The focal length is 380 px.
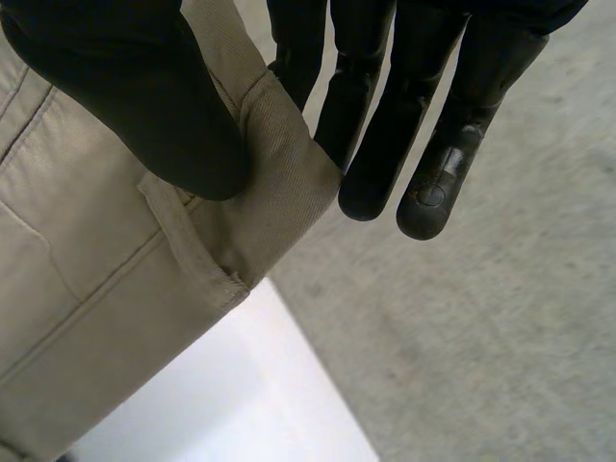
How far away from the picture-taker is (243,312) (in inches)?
25.12

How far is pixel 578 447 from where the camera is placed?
21.91 inches

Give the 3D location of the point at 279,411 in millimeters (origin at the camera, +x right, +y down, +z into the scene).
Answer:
(-37, 271, 557)

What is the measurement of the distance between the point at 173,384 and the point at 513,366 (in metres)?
0.507

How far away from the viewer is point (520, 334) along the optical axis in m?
0.588

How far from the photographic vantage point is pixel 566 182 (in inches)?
22.10

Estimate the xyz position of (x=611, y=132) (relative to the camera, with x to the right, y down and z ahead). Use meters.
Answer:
(0.439, -0.137, 0.538)

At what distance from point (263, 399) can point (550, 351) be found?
0.438 meters

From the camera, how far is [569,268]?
56.0 centimetres

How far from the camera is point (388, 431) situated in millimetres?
679

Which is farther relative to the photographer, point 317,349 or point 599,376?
point 317,349

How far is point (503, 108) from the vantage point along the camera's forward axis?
0.596m

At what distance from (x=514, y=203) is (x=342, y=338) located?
0.378m

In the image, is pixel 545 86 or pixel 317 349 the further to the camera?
pixel 317 349

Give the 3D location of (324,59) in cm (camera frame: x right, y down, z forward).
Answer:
(3.9, -32.2, 72.2)

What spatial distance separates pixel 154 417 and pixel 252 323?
248 mm

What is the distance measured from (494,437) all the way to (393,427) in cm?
16.4

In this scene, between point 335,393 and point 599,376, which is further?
point 335,393

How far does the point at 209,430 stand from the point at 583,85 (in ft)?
2.286

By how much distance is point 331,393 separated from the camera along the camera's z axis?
695 mm

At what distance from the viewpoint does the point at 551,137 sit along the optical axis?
22.41 inches
